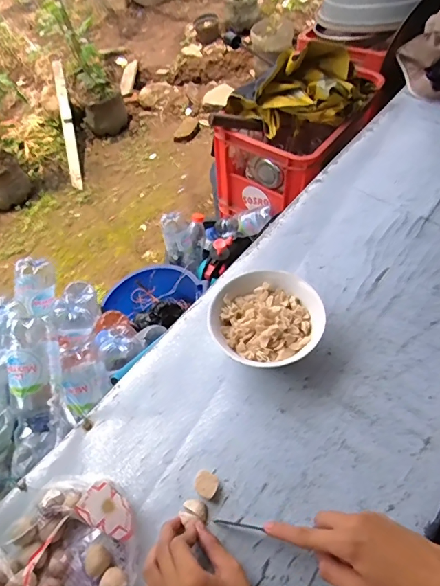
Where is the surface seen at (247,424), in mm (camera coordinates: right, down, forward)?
(35, 168, 542)

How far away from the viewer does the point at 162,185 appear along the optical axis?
7.372ft

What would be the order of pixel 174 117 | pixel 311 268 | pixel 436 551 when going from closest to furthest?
pixel 436 551, pixel 311 268, pixel 174 117

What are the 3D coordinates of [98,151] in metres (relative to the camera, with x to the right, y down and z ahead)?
(-0.702, -0.819, 2.477)

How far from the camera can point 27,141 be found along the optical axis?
8.252ft

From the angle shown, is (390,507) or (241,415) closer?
(390,507)

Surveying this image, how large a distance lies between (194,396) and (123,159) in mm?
2186

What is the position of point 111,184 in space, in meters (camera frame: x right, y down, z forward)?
(-0.582, -0.584, 2.299)

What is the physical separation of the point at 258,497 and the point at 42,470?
26.9 cm

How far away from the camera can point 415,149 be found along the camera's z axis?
0.84 m

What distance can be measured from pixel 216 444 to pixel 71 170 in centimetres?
223.9

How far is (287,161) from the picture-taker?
0.94 metres

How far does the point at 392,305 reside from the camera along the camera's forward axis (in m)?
0.63

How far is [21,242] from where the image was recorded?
6.992 ft

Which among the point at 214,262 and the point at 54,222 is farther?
the point at 54,222

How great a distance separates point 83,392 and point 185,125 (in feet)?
6.73

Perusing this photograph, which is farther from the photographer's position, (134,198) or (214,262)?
(134,198)

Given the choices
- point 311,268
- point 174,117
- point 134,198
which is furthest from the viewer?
point 174,117

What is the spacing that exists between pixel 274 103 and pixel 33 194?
178.2cm

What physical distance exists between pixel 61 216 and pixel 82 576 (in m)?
2.01

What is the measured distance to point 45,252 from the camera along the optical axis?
2.07 meters

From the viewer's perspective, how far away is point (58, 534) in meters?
0.48

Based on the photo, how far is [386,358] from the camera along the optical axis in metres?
0.58
